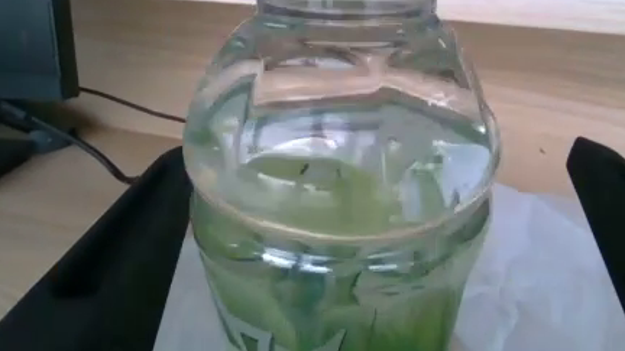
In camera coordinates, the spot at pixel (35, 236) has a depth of 36 cm.
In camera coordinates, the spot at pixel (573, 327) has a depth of 20 cm.
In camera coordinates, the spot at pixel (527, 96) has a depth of 34 cm.
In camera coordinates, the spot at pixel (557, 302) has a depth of 21 cm.
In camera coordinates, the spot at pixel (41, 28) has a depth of 29 cm.
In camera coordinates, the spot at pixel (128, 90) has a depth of 48 cm.
